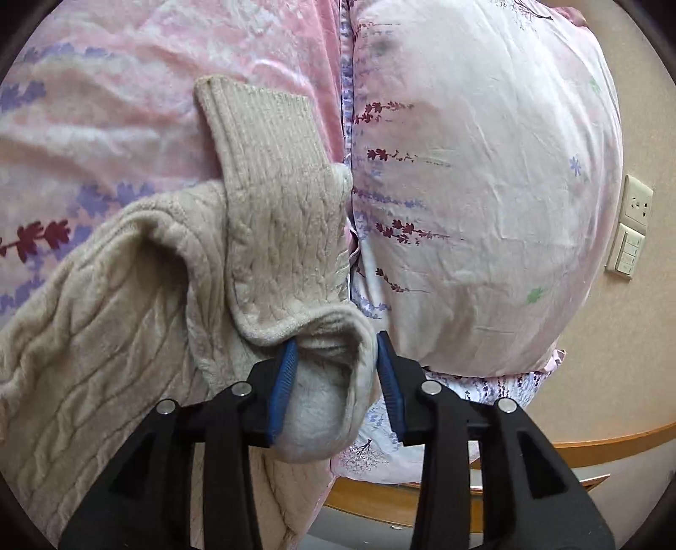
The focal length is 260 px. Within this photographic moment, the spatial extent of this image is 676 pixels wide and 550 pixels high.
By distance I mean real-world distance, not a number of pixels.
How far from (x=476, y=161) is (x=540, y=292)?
15.4cm

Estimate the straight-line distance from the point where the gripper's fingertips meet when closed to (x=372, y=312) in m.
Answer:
0.149

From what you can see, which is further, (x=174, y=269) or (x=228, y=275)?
(x=228, y=275)

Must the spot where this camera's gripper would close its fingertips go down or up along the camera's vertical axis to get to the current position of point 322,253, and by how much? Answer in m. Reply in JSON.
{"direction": "up", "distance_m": 0.049}

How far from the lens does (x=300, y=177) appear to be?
0.414ft

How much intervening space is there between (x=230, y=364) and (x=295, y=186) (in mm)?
89

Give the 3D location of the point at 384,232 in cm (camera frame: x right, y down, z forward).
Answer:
(4.3, -3.9, 22.6)

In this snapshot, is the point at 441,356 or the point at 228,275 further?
the point at 441,356

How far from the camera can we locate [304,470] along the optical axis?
275mm

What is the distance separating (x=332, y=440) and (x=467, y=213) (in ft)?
0.599

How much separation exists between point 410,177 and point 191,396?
200 mm

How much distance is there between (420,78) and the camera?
0.141 m

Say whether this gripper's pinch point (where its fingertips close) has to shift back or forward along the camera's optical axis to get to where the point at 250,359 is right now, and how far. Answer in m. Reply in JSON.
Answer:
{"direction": "back", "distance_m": 0.022}

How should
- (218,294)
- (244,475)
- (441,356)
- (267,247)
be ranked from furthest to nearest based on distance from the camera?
(441,356) → (267,247) → (218,294) → (244,475)

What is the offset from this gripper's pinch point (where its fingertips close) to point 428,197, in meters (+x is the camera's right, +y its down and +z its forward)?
(0.072, -0.097, 0.058)

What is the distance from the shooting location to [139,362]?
61 millimetres

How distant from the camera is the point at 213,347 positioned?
9.3 cm

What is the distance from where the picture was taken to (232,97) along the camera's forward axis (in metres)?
0.082

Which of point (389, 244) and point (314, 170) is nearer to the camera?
point (314, 170)

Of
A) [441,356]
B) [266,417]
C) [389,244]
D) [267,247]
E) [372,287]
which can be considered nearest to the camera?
[266,417]

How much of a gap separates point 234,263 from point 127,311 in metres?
0.048

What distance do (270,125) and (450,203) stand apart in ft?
0.474

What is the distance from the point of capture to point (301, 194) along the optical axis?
5.03 inches

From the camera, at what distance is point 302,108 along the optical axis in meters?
0.131

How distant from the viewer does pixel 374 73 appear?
0.156 m

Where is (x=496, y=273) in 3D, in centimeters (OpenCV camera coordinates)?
(14.3, -0.3, 20.0)

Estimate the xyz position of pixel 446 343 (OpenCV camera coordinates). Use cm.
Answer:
(13.0, 7.9, 28.0)
